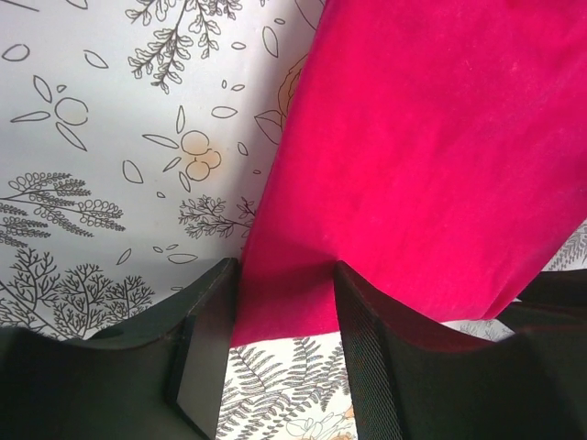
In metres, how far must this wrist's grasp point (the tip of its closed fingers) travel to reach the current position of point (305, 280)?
0.013

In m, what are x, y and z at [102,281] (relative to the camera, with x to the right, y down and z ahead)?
(-0.066, 0.021, 0.129)

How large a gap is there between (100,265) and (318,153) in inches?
3.43

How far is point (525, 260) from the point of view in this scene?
22.3 cm

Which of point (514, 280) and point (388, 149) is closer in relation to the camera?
point (388, 149)

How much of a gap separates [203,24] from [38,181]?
2.69 inches

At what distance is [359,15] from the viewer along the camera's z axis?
0.116 metres

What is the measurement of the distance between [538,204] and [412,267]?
0.301 feet

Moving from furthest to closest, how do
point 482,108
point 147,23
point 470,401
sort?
point 482,108 → point 147,23 → point 470,401

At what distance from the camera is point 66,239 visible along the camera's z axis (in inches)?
4.60

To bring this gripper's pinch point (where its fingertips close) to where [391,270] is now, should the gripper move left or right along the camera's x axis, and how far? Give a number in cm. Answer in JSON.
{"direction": "right", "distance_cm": 5.4}

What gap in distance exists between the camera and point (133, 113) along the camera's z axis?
109 mm

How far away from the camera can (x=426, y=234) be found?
179mm

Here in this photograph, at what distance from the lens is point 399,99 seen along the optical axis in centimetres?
13.6

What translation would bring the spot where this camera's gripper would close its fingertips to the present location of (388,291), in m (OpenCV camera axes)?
(0.054, 0.017, 0.035)

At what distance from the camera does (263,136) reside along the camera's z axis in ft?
0.434

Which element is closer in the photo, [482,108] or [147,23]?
[147,23]

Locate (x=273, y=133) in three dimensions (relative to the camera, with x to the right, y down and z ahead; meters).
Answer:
(-0.005, -0.033, 0.134)

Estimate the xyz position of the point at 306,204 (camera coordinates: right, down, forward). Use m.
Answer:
(0.008, -0.007, 0.138)

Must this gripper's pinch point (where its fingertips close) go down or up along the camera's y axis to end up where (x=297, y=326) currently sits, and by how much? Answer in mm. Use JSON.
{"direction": "down", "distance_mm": 30}

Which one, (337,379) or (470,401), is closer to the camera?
(470,401)

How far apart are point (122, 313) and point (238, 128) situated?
8.3cm

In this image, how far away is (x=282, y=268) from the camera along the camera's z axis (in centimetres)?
14.7

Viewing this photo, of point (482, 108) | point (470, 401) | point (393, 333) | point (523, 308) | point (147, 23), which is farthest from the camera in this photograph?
point (523, 308)

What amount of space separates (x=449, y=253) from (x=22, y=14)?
19.9 centimetres

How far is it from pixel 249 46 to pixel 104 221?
0.075 m

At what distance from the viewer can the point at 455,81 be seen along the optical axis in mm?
140
